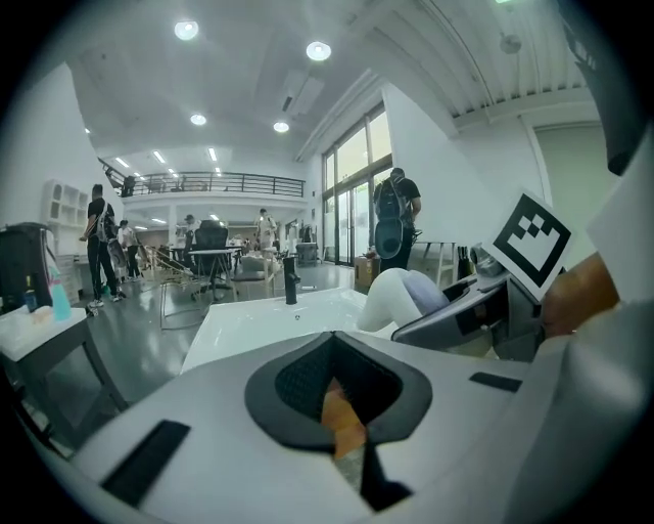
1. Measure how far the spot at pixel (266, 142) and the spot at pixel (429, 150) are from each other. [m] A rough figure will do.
5.86
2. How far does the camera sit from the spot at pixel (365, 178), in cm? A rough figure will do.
371
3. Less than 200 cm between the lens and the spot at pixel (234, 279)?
yes
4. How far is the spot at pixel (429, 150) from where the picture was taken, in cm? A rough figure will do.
195
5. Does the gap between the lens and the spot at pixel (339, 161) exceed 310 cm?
yes
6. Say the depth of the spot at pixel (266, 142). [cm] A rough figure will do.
499
